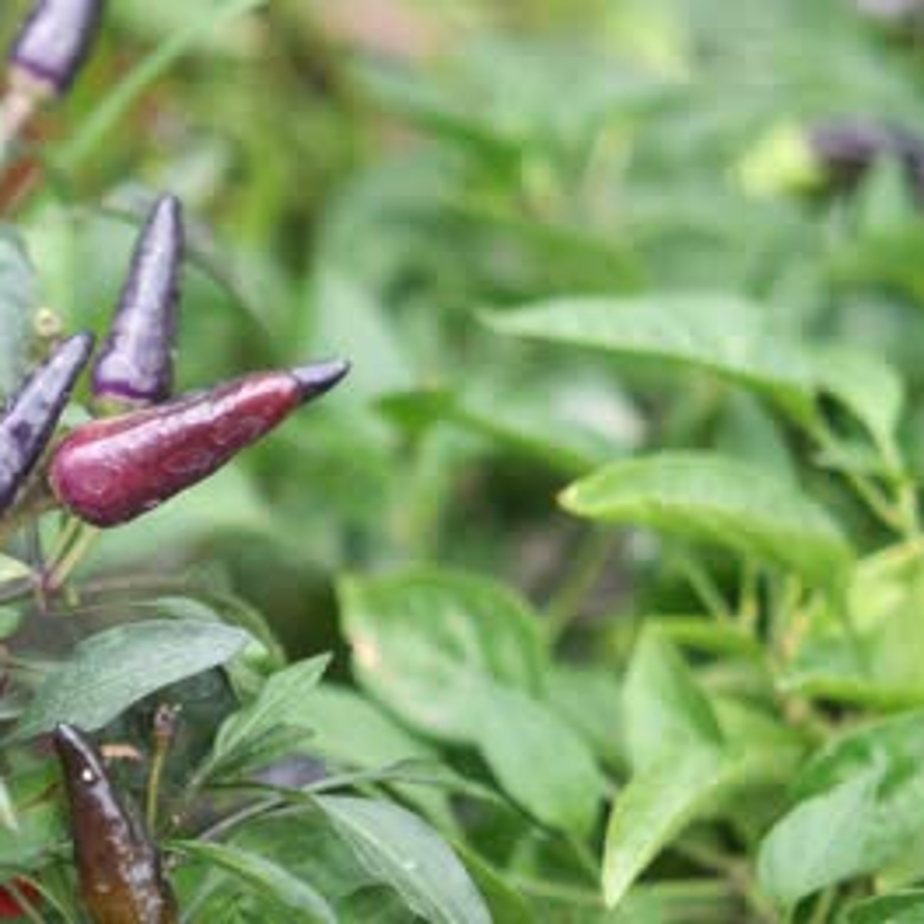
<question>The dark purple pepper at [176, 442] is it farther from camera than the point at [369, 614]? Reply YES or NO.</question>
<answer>NO</answer>
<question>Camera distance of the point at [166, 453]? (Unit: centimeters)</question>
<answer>44.5 cm</answer>
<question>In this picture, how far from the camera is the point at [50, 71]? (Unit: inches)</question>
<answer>21.8 in</answer>
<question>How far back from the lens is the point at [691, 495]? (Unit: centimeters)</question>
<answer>54.1 cm</answer>
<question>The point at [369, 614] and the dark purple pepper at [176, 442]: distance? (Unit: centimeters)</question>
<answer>15.1 cm</answer>
